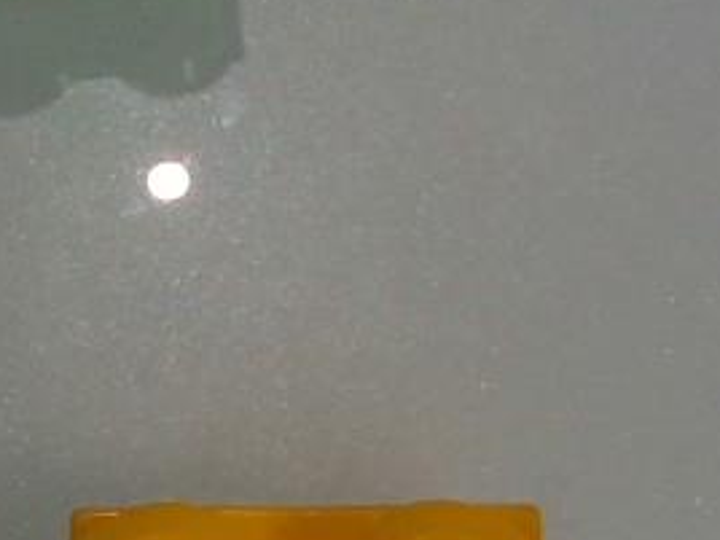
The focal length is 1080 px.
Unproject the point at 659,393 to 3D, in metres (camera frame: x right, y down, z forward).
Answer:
(0.053, 0.022, 0.194)

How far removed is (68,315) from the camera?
194 millimetres

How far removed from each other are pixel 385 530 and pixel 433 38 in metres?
0.12

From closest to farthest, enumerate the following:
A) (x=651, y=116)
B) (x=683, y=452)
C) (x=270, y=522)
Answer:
(x=270, y=522) → (x=683, y=452) → (x=651, y=116)

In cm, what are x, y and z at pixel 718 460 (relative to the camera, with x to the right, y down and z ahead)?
(6.2, 3.3, 18.9)

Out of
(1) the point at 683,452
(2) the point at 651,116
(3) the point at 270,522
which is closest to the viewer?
(3) the point at 270,522

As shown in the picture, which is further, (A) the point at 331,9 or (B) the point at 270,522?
(A) the point at 331,9

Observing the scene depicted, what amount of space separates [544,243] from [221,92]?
0.228ft

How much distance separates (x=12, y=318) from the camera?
19.3 cm

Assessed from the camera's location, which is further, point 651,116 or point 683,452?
point 651,116

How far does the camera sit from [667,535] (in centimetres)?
18.4

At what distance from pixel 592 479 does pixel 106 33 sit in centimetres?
12.8

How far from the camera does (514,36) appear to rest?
22.1 cm

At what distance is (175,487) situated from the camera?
0.599 ft

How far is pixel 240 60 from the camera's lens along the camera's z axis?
0.709 feet

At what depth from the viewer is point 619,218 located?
0.677 feet

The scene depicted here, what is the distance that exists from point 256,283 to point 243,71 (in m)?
0.05

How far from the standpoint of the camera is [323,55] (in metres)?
0.22

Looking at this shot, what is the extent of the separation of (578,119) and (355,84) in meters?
0.04

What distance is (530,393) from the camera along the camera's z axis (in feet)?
0.63

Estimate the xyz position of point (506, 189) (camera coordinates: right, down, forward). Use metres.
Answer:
(0.028, -0.015, 0.208)
